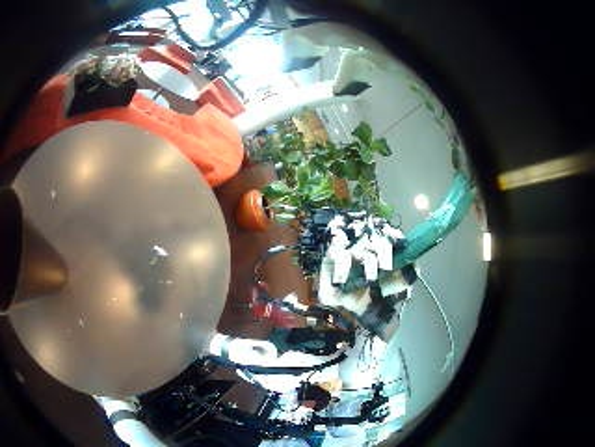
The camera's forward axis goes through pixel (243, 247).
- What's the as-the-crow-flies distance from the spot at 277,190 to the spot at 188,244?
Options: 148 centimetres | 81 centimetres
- 81 centimetres
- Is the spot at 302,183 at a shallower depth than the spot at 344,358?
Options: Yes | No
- No
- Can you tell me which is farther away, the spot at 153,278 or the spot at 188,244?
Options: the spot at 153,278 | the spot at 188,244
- the spot at 188,244
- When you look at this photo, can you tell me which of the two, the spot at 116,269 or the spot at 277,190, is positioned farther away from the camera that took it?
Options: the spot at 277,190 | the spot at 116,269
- the spot at 277,190
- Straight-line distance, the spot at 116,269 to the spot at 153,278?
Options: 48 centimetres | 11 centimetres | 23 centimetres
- 11 centimetres
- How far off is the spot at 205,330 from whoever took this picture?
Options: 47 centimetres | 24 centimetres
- 47 centimetres
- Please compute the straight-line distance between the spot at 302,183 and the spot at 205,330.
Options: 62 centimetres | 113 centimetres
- 113 centimetres
